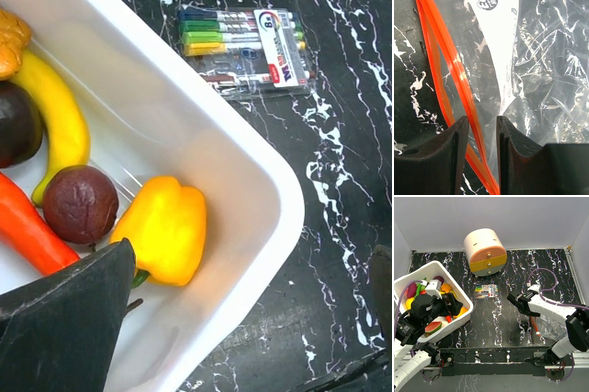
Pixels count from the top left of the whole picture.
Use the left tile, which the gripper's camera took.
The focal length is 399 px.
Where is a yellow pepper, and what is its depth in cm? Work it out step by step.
Location: (165, 228)
Edge pixels: (140, 270), (197, 189)
Size in the image = sqrt((197 - 140)^2 + (270 - 189)^2) = 99 px
Real size ≈ 7.9 cm
Depth = focal length * real size / size in the image = 399 * 7.9 / 99 = 31.8 cm
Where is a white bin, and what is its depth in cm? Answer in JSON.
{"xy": [240, 150], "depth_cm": 25.2}
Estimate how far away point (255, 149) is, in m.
0.25
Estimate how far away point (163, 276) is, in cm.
29.5
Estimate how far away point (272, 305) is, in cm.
38.8
